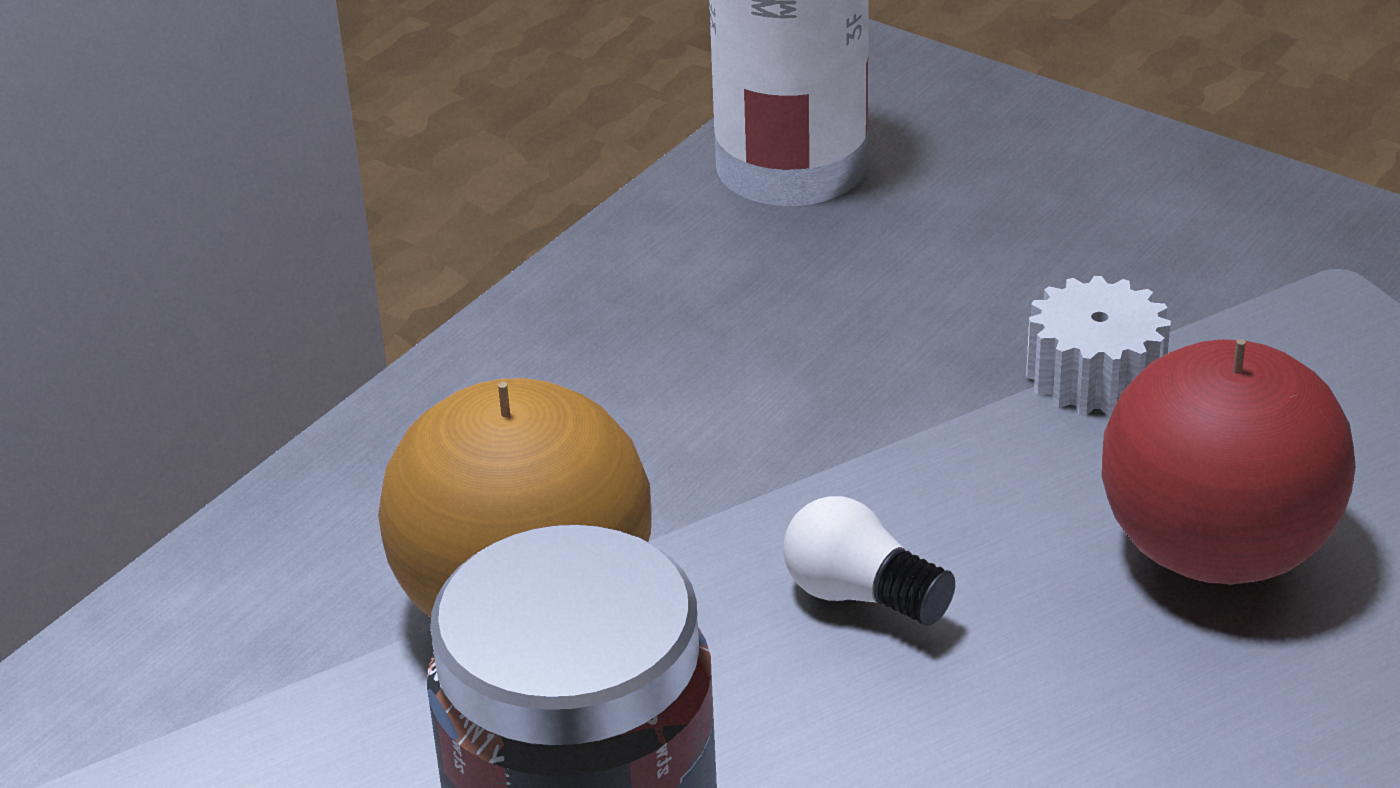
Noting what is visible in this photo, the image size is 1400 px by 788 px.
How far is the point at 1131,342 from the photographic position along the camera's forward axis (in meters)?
0.799

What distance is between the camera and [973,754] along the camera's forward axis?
69.7 centimetres

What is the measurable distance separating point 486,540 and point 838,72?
25.8cm

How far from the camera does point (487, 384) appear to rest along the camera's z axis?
0.723 metres

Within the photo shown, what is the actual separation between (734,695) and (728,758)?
0.024 metres

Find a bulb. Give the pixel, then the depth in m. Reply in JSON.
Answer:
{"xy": [862, 561], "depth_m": 0.725}

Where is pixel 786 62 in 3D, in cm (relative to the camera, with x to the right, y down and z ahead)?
(2.9, -11.0, 86.9)

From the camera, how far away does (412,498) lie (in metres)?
0.700

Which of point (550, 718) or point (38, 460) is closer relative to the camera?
point (550, 718)

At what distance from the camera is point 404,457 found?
0.710 m

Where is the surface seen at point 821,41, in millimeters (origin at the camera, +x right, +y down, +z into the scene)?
(40, -117, 866)

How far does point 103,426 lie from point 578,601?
0.642 meters

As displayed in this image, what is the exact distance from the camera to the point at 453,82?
2387mm

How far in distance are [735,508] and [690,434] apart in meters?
0.039

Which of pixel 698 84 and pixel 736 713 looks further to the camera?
pixel 698 84

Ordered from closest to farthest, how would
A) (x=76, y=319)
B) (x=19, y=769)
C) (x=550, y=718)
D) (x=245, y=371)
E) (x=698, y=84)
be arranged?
(x=550, y=718) < (x=19, y=769) < (x=76, y=319) < (x=245, y=371) < (x=698, y=84)

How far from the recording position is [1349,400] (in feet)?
2.651

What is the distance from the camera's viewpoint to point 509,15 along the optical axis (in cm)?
247.9
